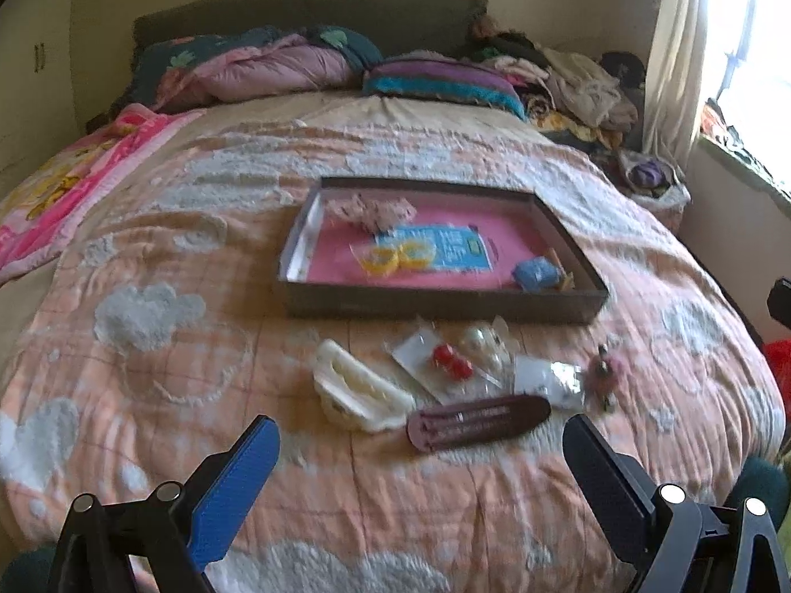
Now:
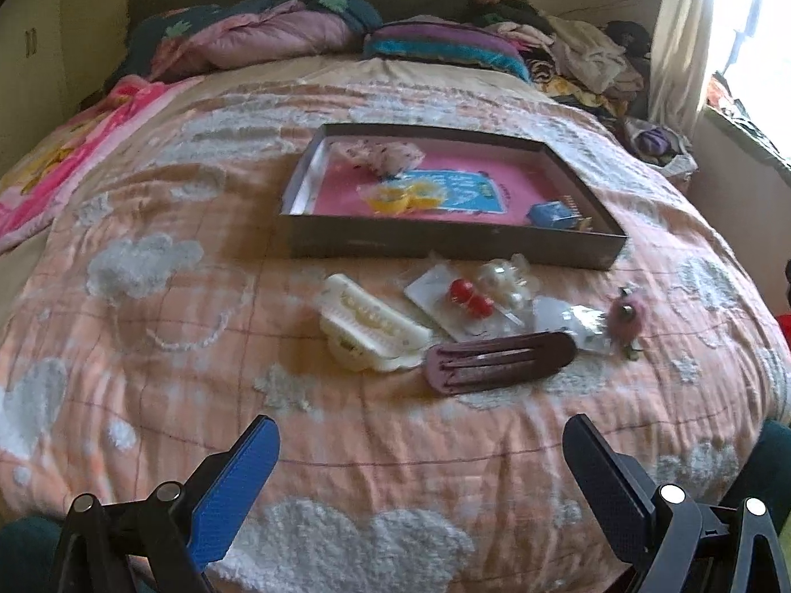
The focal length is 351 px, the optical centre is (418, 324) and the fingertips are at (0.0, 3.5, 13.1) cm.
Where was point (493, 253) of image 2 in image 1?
[477, 315]
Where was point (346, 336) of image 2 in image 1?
[337, 400]
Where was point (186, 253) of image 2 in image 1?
[189, 308]
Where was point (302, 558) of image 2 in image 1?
[298, 591]
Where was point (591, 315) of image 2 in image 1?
[569, 373]
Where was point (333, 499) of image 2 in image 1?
[325, 543]
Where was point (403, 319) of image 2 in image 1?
[389, 385]
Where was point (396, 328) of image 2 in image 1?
[383, 393]
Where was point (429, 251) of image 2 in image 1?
[416, 315]
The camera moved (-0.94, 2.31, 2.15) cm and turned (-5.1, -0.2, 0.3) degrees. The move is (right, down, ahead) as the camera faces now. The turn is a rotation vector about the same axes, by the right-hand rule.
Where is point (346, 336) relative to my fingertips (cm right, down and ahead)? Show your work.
Same point in image 1: (337, 400)
Lens distortion: too large to triangulate
Depth by eye: about 19.8 cm
Right of the camera = (x - centre x) * depth / focal length = (346 - 418) * 19.8 / 351 = -4.1 cm
Down from the camera = (y - centre y) * depth / focal length = (336 - 324) * 19.8 / 351 = 0.7 cm
Offset = (right, down, depth) - fingertips = (-4.1, 0.7, 19.8) - (0.0, 3.5, 13.1) = (-4.1, -2.8, 6.7) cm
Between the fingers? no
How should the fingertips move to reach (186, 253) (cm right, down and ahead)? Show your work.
Same point in image 1: (189, 308)
Lens distortion: too large to triangulate
Depth by eye: about 25.0 cm
Right of the camera: about -20.1 cm
Down from the camera: about -6.1 cm
Offset = (right, down, depth) - fingertips = (-20.1, -6.1, 25.0) - (0.0, 3.5, 13.1) = (-20.1, -9.6, 11.9) cm
Between the fingers? no
